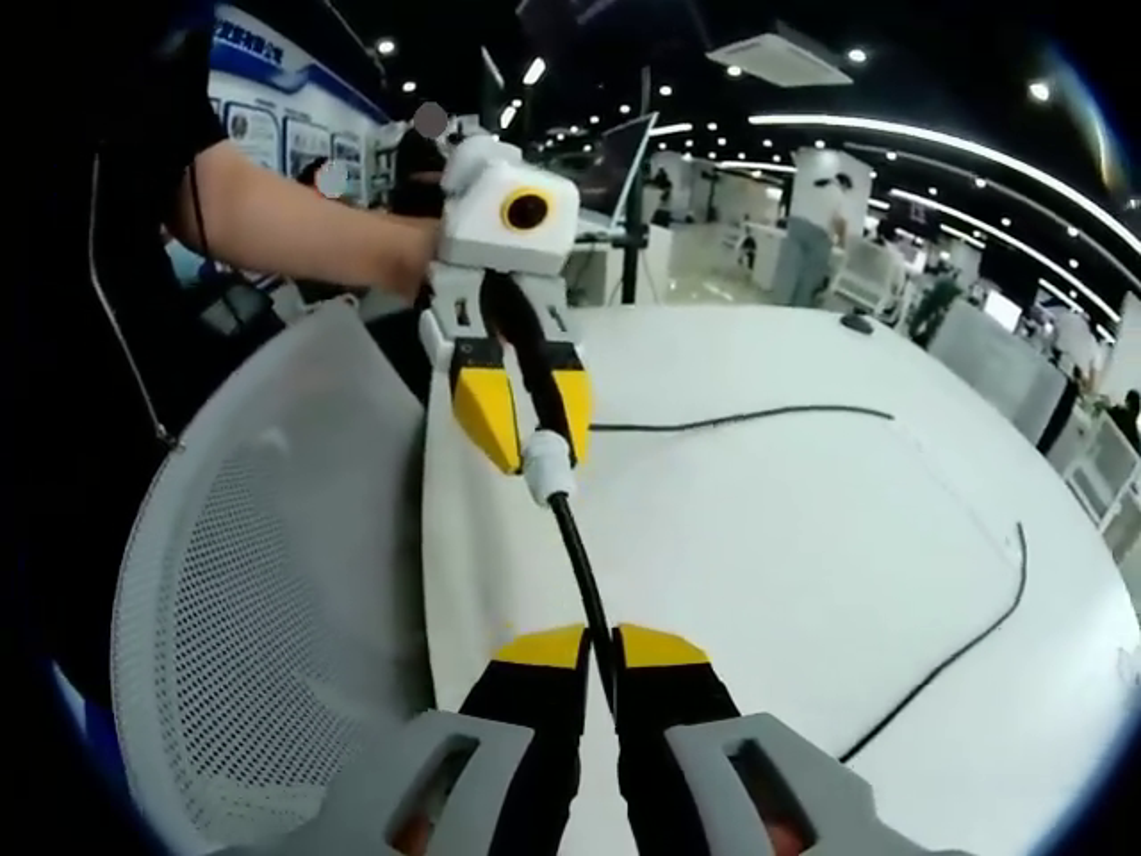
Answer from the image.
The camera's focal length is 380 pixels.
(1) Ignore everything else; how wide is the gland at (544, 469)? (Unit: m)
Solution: Around 0.018 meters, I'd say.
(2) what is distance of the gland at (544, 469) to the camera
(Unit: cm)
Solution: It's 14.5 centimeters away.
